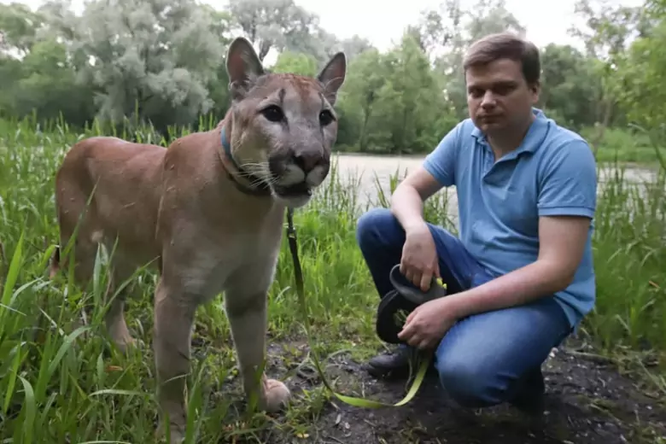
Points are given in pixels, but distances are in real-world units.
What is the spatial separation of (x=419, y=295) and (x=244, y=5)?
2.28 metres

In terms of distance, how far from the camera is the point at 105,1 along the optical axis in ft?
11.1

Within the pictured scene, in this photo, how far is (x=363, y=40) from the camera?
362cm

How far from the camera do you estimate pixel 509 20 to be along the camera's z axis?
123 inches

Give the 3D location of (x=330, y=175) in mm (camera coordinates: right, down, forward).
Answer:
(-11, -250, 2947)

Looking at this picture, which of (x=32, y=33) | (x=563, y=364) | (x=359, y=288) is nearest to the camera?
(x=563, y=364)

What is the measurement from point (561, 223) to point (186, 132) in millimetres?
2192

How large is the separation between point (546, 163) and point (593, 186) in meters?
0.12

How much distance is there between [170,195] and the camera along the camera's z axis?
1354 millimetres

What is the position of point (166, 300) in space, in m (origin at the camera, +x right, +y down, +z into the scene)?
(-0.39, 0.18, 1.29)

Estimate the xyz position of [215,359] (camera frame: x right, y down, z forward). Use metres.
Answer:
(-0.37, 0.43, 1.71)

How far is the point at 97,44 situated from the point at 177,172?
94.0 inches

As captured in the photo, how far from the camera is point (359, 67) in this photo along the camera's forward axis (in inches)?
144

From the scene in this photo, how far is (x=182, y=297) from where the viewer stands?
1.29 meters

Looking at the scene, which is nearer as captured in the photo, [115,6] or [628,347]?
[628,347]

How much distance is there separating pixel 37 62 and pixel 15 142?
68 cm

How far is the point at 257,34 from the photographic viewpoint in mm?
2918

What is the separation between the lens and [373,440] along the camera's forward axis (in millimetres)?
1377

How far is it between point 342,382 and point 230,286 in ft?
1.70

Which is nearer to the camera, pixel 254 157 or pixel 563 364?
pixel 254 157

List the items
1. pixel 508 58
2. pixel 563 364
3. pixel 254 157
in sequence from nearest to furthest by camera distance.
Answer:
pixel 254 157
pixel 508 58
pixel 563 364

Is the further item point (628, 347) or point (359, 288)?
point (359, 288)

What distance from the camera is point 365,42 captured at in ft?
11.9
